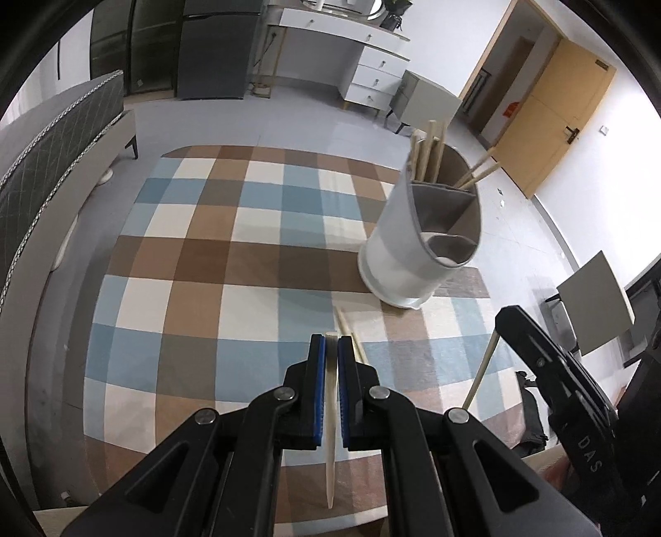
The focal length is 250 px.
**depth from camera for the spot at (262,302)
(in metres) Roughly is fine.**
0.27 metres

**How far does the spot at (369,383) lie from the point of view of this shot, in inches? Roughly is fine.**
3 inches

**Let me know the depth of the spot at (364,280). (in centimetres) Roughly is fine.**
31 centimetres

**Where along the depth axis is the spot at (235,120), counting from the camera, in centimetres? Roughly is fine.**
114 centimetres

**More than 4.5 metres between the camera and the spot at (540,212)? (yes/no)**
no

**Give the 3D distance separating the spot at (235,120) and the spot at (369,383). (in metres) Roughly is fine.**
1.50 metres

